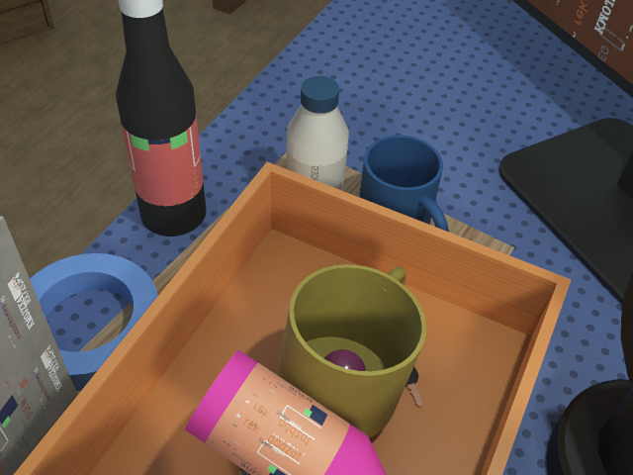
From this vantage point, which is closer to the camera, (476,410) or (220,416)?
(220,416)

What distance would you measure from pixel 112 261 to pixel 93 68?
178.0 cm

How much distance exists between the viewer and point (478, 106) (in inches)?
31.57

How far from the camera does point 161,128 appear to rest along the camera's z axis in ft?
1.869

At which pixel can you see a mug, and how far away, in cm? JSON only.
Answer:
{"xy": [358, 326], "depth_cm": 55.8}

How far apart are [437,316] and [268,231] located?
16.8 centimetres

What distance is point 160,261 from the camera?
64.6cm

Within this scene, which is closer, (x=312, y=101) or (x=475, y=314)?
(x=312, y=101)

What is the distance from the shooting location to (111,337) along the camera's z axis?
1.946ft

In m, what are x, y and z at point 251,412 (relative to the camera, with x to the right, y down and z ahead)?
(-0.038, 0.104, 0.441)

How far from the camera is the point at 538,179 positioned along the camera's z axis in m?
0.717

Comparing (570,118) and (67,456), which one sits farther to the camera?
(570,118)

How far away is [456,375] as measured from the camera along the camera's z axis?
58.0 cm

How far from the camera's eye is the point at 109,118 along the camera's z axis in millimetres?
2094

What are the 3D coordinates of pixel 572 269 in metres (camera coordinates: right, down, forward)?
(0.227, 0.029, 0.659)

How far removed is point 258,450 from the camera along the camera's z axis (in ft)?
1.443

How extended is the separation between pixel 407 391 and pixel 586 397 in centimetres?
12.9

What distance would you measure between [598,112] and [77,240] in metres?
1.339
